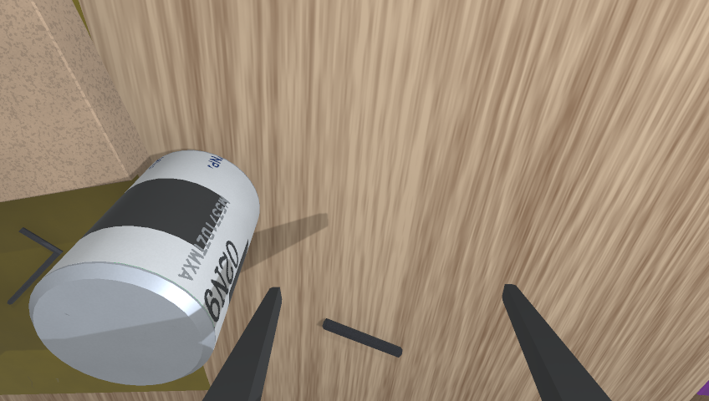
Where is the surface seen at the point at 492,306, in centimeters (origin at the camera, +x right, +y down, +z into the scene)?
(11.1, 8.6, 31.1)

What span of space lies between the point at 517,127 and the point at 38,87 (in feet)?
0.835

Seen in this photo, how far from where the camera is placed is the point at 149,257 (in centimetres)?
15.1

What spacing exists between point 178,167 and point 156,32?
0.070m

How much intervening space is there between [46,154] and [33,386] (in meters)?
0.280

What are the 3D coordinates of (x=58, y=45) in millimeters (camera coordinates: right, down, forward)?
(-136, -71, 177)

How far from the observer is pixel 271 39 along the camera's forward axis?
0.202 m

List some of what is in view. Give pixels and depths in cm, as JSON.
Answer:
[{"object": "hex key", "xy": [42, 268], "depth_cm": 27.6}, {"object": "can", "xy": [151, 274], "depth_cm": 14.6}]

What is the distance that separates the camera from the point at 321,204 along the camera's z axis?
257 millimetres

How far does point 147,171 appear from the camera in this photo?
21.6 cm

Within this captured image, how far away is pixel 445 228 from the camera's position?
0.269m

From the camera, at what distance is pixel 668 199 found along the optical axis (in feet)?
0.853

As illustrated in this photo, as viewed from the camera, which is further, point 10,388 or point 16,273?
point 10,388

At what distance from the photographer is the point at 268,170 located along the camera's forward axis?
0.243 meters

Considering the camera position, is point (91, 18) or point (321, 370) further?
point (321, 370)

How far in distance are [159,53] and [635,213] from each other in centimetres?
31.7

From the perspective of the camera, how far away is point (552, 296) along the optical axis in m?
0.306
